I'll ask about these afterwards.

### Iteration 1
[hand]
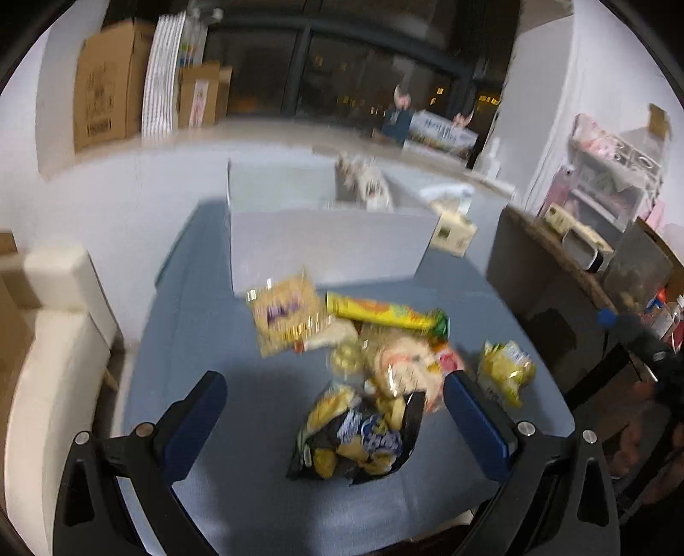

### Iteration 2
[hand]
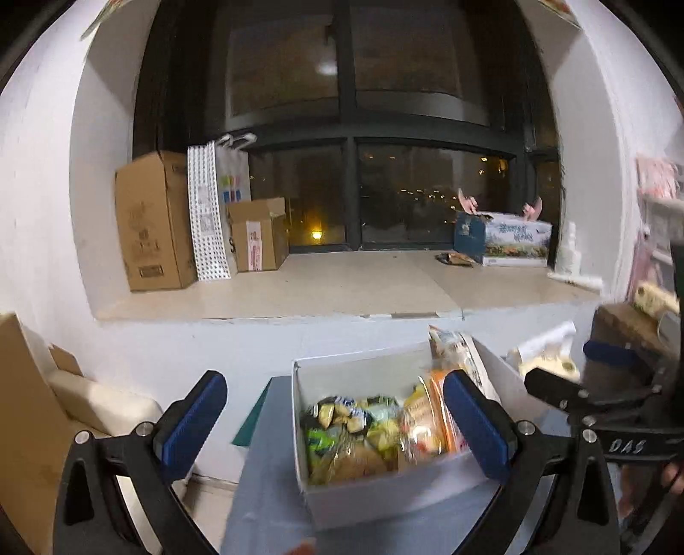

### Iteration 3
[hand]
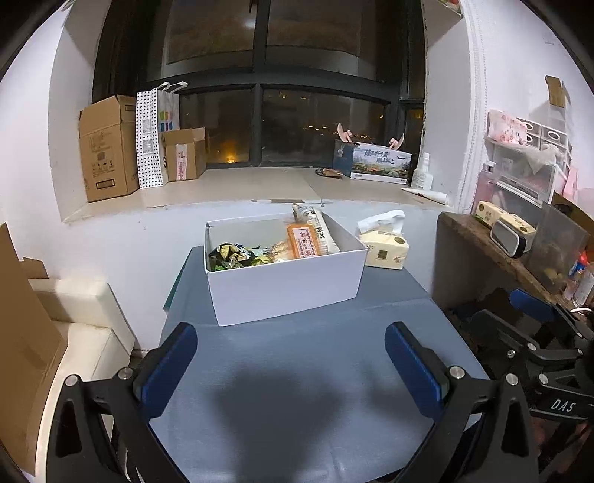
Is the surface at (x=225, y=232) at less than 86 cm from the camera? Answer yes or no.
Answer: Yes.
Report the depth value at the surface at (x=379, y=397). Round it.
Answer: 28 cm.
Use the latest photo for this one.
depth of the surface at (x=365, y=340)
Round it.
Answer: 37 cm.
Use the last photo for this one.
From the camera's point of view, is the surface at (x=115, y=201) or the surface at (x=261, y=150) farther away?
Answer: The surface at (x=261, y=150).
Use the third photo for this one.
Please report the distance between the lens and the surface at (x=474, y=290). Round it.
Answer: 102 cm.
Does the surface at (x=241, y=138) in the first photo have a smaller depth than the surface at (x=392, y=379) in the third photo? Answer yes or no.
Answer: No.
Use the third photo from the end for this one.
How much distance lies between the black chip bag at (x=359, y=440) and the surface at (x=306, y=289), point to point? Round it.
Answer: 18 cm.
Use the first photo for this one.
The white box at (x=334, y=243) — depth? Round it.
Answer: 31 cm.
